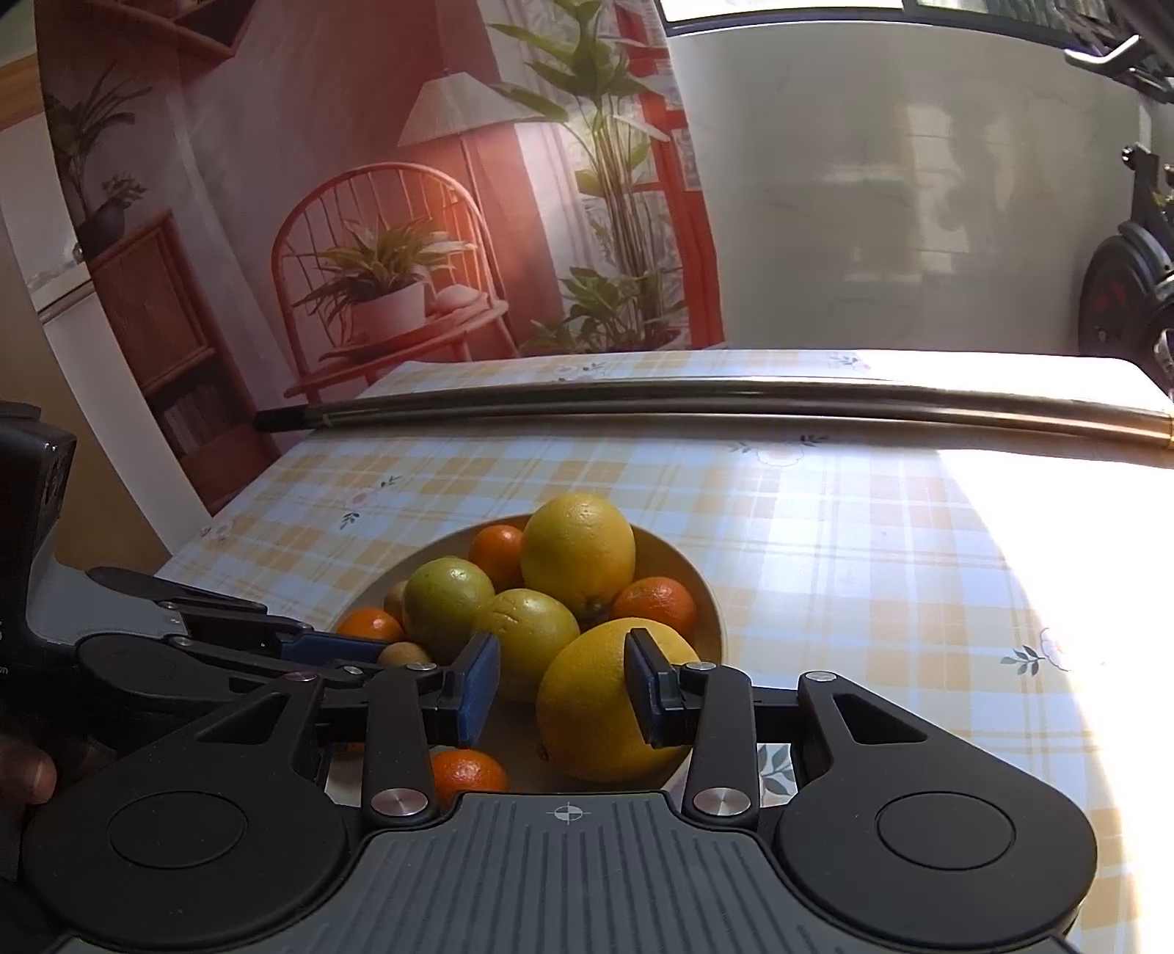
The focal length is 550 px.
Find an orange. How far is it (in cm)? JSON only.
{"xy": [654, 597], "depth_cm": 22.1}
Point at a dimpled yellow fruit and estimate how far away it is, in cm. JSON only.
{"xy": [577, 541], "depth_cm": 23.5}
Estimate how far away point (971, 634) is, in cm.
19.0
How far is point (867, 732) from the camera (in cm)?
7.3
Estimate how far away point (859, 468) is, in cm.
30.3
